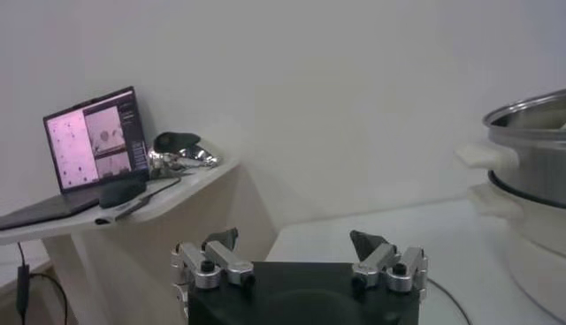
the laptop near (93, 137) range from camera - 0.844 m.
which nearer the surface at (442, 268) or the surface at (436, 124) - The surface at (442, 268).
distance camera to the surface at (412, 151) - 0.666 m.
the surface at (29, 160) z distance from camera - 0.974 m.
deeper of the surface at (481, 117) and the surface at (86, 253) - The surface at (86, 253).
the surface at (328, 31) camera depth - 0.651 m.
